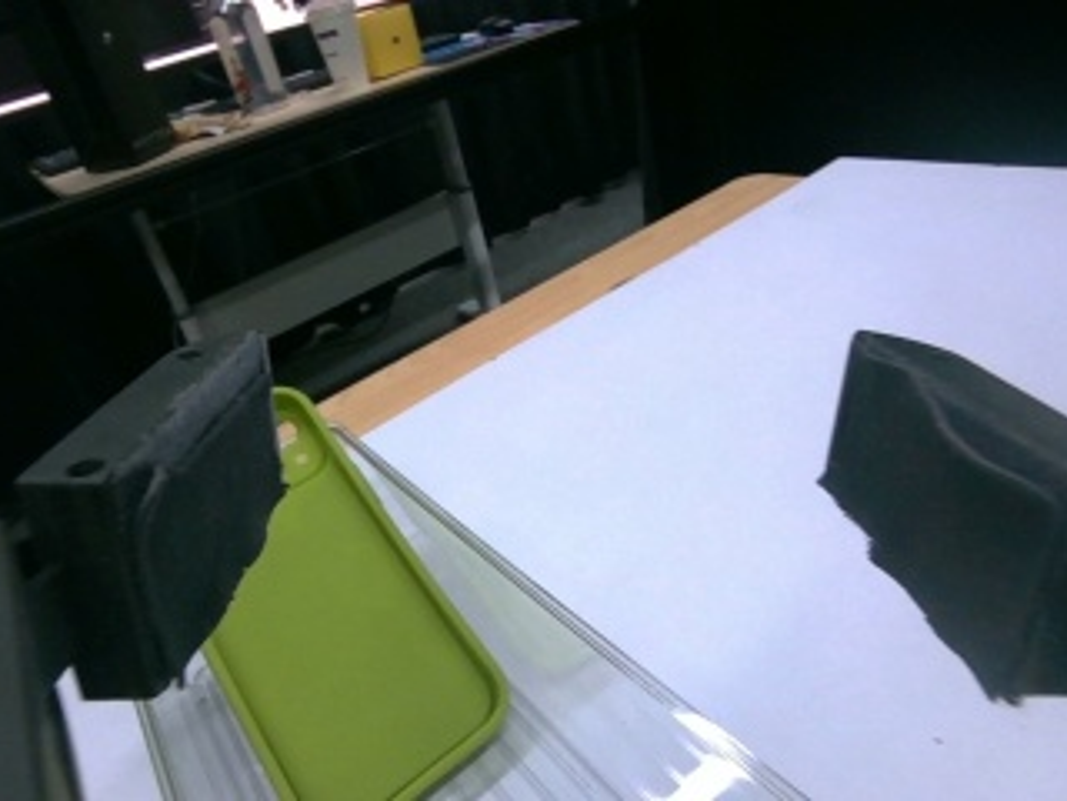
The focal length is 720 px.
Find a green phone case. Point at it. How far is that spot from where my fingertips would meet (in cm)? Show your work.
Where the fingertips would meet: at (572, 442), depth ≈ 11.2 cm
Green phone case: at (358, 672), depth ≈ 23.3 cm
Forward = object depth - fingertip depth = 23.3 - 11.2 = 12.1 cm
Right of the fingertips ≈ -5.8 cm
Down from the fingertips ≈ 8.2 cm
Straight-line distance = √(forward² + right² + down²) = √(12.1² + (-5.8)² + 8.2²) = 15.7 cm
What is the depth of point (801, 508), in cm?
29.2
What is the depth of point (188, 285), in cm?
175.0
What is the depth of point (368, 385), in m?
0.51
